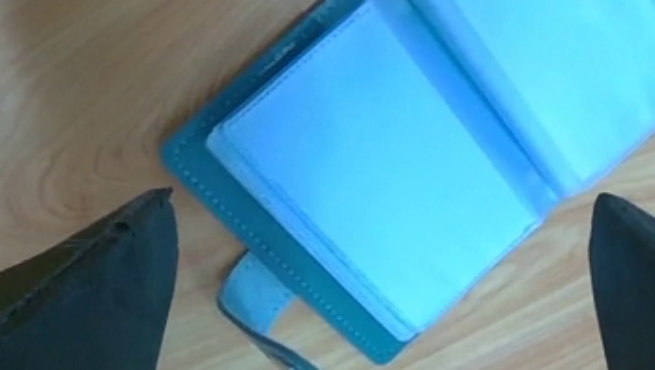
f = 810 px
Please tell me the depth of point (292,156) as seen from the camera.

Approximately 0.226m.

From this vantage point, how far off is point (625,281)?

Approximately 0.124m.

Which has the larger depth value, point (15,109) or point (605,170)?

Point (605,170).

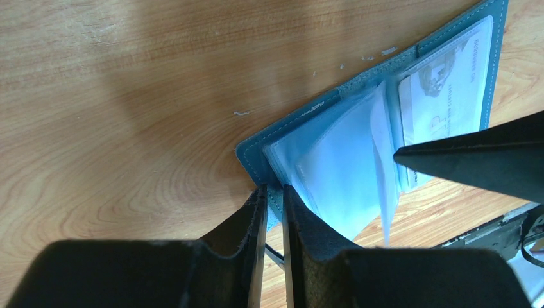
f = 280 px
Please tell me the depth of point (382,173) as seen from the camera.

Approximately 0.169m.

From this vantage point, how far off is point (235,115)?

Approximately 0.124m.

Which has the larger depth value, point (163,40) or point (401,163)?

Point (401,163).

